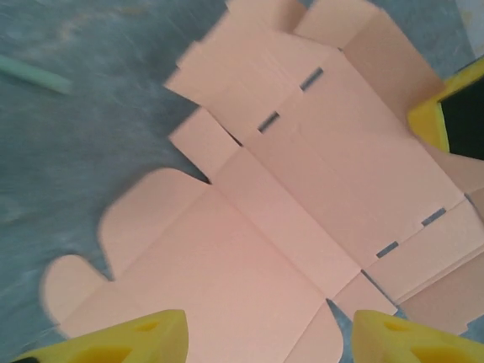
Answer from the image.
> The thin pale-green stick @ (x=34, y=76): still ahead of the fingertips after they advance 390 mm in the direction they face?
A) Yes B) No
B
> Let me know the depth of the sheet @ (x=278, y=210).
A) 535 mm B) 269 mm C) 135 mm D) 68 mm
B
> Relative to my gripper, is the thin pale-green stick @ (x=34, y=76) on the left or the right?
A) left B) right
A
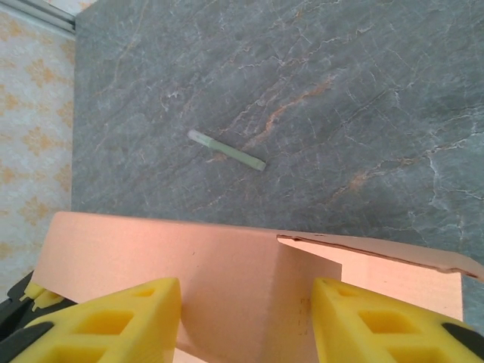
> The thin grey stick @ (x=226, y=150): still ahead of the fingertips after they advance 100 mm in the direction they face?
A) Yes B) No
A
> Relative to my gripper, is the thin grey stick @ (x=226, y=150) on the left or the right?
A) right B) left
B
